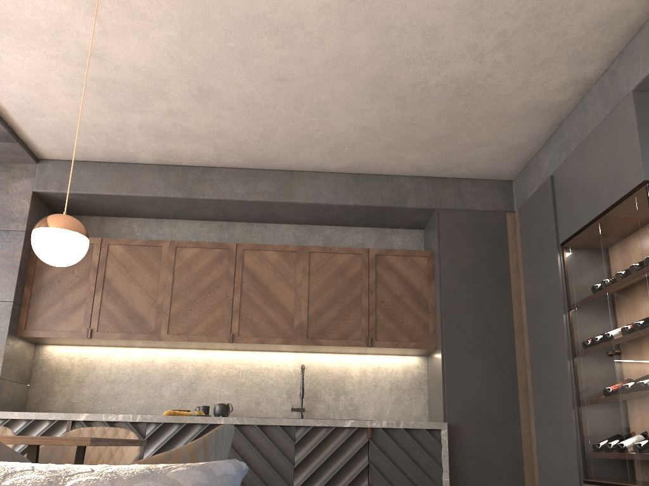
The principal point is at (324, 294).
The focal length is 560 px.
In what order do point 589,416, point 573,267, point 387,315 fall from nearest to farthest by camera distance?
1. point 589,416
2. point 573,267
3. point 387,315

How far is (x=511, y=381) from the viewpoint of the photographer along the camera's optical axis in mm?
4428

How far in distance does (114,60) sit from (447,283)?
2.92 metres

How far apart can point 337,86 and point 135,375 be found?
2.89m

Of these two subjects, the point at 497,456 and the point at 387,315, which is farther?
the point at 387,315

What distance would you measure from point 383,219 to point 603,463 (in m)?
2.66

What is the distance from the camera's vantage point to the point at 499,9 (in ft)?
9.92

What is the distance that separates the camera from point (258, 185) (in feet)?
15.7

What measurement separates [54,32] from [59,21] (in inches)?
4.5

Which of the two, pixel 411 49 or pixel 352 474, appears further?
pixel 352 474

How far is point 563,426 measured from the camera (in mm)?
3823

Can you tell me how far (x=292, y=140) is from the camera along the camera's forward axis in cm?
435

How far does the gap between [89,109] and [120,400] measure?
2.33 m

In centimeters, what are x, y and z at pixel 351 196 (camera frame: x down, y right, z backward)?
(-84, 23, -480)

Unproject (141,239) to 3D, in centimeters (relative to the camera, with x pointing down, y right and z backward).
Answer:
(-46, -155, -473)

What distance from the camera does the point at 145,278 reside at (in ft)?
15.3

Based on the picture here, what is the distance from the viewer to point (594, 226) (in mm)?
3571

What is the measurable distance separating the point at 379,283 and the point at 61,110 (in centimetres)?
276

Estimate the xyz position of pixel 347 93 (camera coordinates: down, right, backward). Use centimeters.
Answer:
(-135, 16, -377)

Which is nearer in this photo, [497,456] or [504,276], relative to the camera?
[497,456]

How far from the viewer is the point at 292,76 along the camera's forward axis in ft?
11.8

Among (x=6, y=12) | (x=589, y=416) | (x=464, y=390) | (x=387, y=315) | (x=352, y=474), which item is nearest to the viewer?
(x=6, y=12)

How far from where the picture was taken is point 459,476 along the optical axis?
13.8ft
